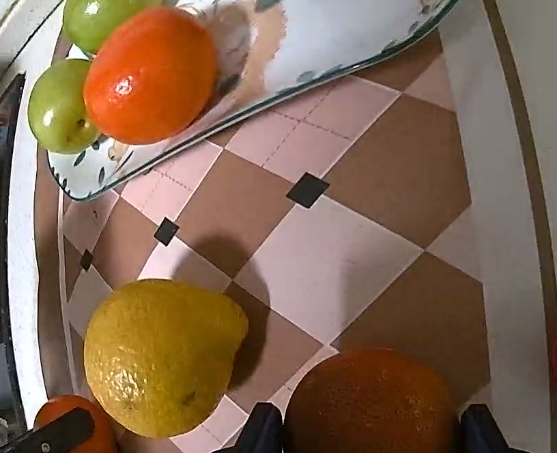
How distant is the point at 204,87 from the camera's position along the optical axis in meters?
0.168

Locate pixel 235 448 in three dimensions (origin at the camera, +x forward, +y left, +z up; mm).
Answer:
(85, 12, -48)

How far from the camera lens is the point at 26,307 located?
316mm

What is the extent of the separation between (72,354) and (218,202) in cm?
16.8

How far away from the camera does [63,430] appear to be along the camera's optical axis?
7.26 inches

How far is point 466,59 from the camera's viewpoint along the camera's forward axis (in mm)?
134

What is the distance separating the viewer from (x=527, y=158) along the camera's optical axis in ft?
0.392

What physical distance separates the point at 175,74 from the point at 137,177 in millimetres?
87

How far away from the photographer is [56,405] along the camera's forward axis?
21.5 cm

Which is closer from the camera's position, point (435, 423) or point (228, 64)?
point (435, 423)

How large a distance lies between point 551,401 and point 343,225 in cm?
9.6

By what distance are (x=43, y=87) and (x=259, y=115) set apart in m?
0.131

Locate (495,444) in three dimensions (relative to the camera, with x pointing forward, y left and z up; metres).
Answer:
(0.075, -0.047, -0.048)

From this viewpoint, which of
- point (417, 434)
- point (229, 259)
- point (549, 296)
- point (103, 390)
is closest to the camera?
point (417, 434)

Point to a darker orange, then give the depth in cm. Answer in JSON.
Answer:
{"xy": [371, 437], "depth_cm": 8.9}

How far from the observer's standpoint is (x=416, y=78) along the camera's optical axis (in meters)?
0.145

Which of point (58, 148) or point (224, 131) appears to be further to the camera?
point (58, 148)

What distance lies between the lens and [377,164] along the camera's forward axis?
0.149 m
